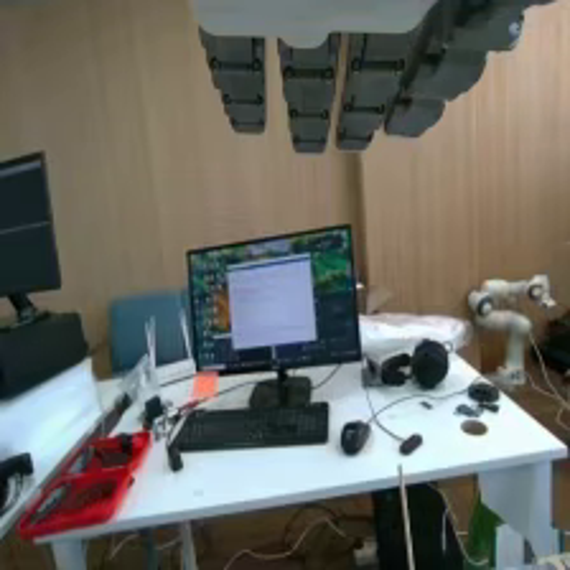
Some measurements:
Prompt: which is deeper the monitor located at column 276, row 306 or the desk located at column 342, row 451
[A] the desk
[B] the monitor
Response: B

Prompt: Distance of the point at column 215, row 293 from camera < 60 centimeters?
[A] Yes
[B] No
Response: B

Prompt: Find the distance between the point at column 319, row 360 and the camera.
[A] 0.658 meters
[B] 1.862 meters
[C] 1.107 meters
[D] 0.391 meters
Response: C

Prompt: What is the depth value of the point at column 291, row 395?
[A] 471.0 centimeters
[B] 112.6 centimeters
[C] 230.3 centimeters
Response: B

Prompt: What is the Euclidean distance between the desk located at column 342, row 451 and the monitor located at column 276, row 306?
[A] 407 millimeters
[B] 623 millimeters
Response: A

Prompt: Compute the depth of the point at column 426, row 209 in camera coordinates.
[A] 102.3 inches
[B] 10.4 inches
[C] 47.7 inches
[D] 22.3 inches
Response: A

